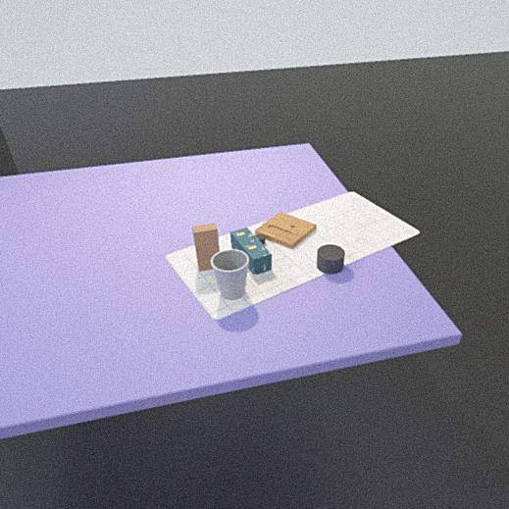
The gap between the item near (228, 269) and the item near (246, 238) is 3.5cm.
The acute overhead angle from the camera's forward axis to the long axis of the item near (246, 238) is 24°.
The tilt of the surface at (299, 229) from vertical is 90°.
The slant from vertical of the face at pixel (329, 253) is 90°.
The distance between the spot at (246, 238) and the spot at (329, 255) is 18.3cm.
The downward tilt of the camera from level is 35°.
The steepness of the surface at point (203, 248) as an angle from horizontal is 90°.
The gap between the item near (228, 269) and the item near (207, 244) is 5.0cm.
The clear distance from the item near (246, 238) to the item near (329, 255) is 9.5cm.
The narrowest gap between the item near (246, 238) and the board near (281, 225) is 3.5cm.
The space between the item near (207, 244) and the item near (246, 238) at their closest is 4.3cm.
